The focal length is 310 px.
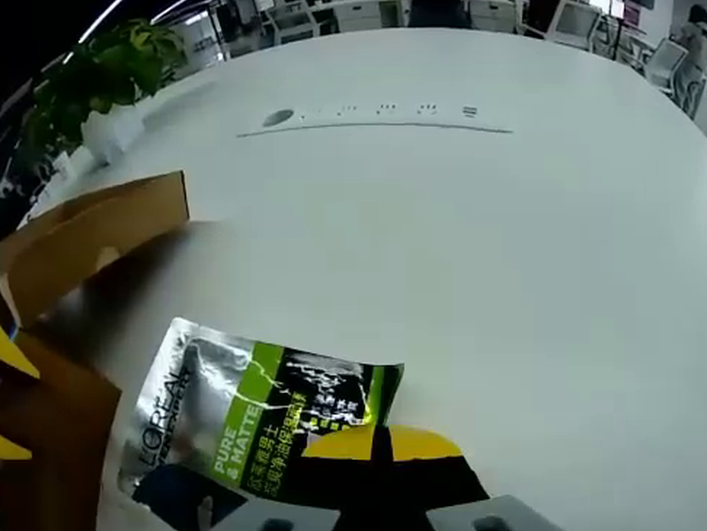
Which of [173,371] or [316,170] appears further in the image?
[316,170]

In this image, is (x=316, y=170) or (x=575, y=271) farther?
(x=316, y=170)

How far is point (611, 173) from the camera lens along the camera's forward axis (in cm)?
18.2

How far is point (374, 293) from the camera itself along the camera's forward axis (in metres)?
0.16

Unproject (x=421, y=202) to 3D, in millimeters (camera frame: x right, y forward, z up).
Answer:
(43, 192, 41)

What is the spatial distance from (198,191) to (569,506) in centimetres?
35.4

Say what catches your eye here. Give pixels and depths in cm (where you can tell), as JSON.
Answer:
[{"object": "potted plant", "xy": [106, 70]}, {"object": "socket strip", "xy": [381, 117], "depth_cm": 27.6}, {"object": "box", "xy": [76, 239]}, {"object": "packet", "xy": [259, 415], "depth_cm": 12.5}]

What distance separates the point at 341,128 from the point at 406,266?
17.9 centimetres

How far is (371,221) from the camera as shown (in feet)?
0.62

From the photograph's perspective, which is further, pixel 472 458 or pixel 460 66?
pixel 460 66

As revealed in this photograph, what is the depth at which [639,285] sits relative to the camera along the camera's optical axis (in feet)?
0.40

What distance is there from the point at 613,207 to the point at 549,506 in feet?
0.66

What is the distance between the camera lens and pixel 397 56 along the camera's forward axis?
0.43 m

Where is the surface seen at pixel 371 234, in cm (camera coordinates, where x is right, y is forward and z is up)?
(1.1, 18.3, 1.8)

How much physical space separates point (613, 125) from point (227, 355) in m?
0.42

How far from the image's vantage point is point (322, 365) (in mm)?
135

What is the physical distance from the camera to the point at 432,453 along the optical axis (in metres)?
0.08

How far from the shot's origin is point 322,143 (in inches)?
10.40
